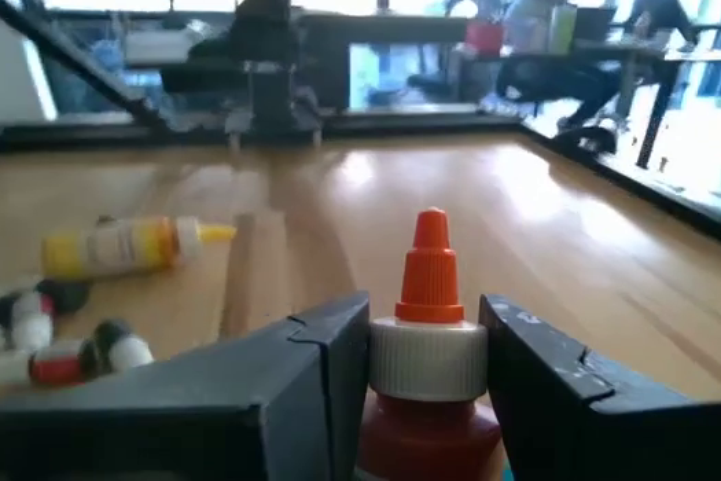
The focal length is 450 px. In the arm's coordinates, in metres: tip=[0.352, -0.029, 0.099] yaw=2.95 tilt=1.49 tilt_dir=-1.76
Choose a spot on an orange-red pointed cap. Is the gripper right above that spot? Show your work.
Orange-red pointed cap: pixel (430, 281)
Spot straight below the gripper: (431, 310)
Offset right in the image ≈ -0.001 m
Offset up in the image ≈ -0.006 m, ignoring height (the point only appears above the landing spot because of the viewpoint)
Image right, in the arm's axes = (cos(yaw), sin(yaw)) = (cos(2.95), sin(2.95)) = (-0.982, 0.190)
Image up, in the arm's axes = (-sin(yaw), cos(yaw)) = (-0.190, -0.982)
Move = offset right · image right + offset up · image up = -0.001 · (-0.982, 0.190) + (-0.006) · (-0.190, -0.982) = (0.002, 0.006) m
Goal = tip + move = (0.352, -0.029) + (0.002, 0.006) = (0.354, -0.023) m
Length of the move = √(0.002² + 0.006²) = 0.006 m
Lined up (within 0.02 m)? 0.006 < 0.02, so yes
